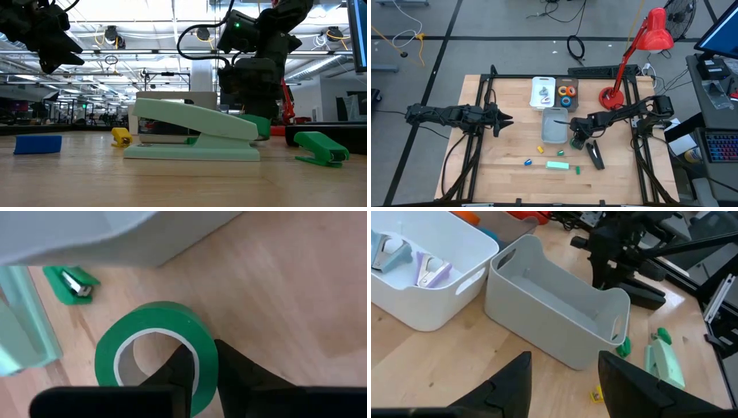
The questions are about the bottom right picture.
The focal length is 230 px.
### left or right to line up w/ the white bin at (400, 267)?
Left, that's it.

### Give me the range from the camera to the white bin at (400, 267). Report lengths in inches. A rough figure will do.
Approximately 12 inches.

